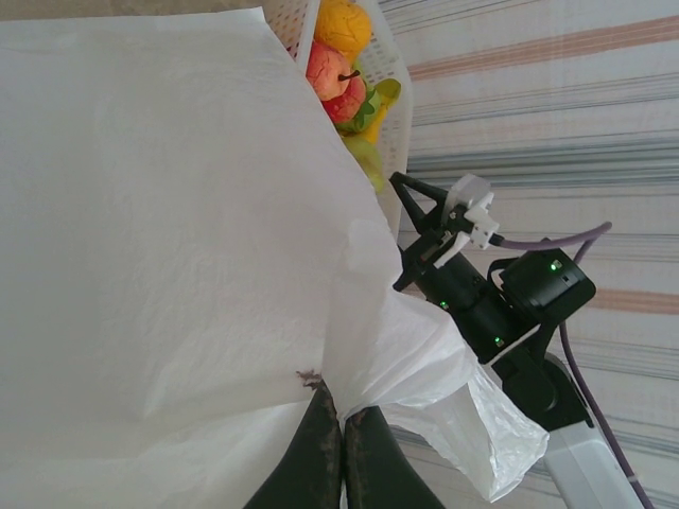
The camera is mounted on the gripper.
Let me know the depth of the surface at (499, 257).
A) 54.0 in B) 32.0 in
B

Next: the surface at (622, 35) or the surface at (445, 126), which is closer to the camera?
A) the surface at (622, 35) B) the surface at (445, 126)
A

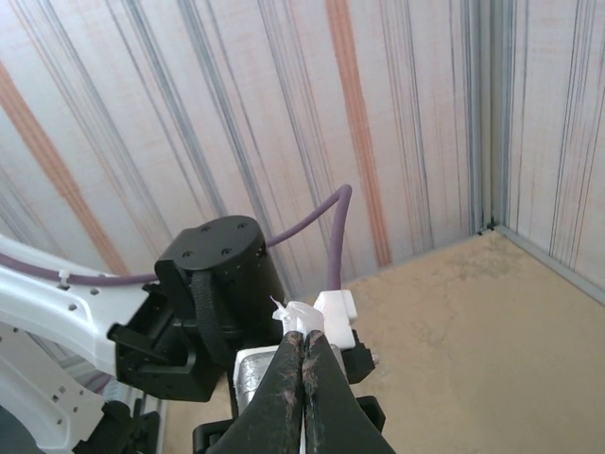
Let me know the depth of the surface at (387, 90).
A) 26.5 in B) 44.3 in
A

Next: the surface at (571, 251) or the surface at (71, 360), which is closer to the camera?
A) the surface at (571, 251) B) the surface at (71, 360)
A

